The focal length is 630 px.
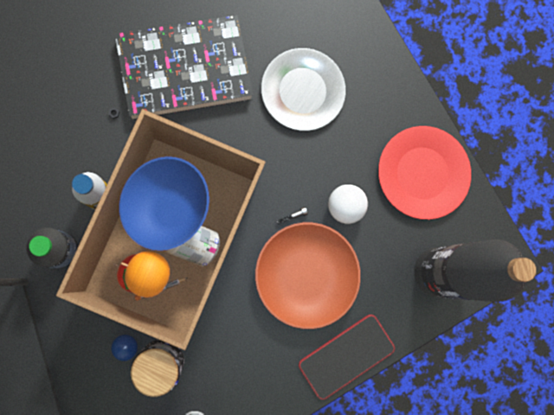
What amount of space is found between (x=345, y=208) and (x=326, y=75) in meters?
0.255

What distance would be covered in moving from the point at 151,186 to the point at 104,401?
37.5 cm

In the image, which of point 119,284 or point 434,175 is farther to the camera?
point 434,175

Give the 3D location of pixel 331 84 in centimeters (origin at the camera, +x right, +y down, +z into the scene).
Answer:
(9.7, -22.2, 113.3)

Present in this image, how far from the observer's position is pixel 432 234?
1129 millimetres

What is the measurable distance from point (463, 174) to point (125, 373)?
0.685 meters

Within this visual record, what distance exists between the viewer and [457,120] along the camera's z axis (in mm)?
2056

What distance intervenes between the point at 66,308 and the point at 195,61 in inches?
18.83

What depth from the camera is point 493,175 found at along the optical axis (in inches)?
80.59

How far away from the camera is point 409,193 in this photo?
1.129 meters

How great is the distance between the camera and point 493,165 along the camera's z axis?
6.728 feet

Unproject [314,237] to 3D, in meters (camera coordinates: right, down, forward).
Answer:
(0.065, 0.052, 1.093)

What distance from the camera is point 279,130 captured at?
1123 mm

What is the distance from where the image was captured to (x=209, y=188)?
3.592 ft

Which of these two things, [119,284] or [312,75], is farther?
[312,75]

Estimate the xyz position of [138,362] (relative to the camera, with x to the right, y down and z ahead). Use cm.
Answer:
(-20.2, 22.7, 91.1)

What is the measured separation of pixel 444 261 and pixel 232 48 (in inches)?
20.12

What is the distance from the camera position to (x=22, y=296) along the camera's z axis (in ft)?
3.373

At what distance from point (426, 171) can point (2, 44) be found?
2.581ft

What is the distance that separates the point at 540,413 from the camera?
197.2cm
